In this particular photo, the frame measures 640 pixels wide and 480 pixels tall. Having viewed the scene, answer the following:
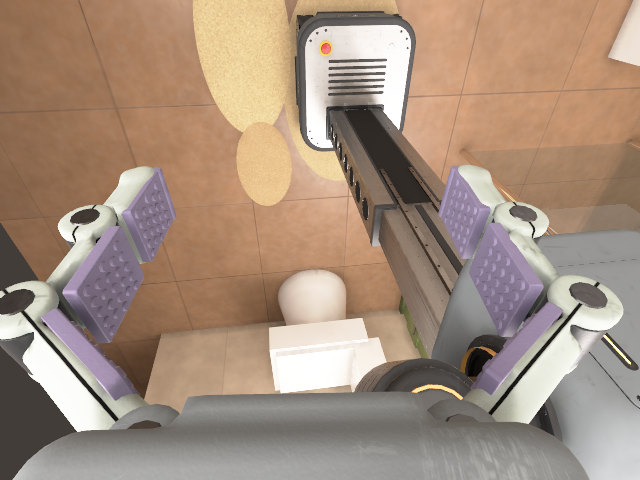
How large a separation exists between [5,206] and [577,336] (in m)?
2.21

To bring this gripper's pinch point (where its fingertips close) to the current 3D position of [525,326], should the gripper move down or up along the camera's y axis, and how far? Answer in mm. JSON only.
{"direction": "down", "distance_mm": 38}

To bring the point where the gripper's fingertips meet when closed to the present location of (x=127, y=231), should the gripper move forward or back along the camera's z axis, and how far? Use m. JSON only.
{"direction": "back", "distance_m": 0.025}

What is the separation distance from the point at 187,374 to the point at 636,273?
7.239 feet

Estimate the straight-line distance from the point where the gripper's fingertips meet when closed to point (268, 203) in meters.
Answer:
1.73

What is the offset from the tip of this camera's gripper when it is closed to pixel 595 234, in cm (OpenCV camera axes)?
(32.0, 1.3, 26.9)

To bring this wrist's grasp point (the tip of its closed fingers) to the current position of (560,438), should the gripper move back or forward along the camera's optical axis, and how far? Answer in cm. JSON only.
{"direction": "forward", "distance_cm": 10.6}

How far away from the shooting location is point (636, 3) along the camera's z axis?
1.46m

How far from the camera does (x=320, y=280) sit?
6.946 ft

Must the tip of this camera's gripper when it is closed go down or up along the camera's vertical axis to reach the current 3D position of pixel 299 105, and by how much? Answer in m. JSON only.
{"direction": "up", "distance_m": 0.503}

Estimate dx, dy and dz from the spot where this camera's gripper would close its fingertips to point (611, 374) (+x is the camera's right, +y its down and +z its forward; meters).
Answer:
(0.224, 0.120, 0.128)

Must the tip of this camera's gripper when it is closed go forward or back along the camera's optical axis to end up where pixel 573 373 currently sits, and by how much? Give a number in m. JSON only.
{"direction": "forward", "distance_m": 0.133}

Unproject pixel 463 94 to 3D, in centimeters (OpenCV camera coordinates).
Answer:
(65.6, -66.5, 162.5)

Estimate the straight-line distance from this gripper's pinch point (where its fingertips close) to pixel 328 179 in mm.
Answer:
1689

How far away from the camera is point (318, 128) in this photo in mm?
1377

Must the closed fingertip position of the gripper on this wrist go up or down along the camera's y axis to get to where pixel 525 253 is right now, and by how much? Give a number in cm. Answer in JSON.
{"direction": "down", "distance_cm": 2.3}

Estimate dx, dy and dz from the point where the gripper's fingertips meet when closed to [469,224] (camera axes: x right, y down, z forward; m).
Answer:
(0.055, 0.014, -0.020)

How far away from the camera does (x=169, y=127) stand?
154.2 cm

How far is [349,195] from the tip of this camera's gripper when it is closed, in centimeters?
175.9

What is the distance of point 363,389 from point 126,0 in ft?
5.06
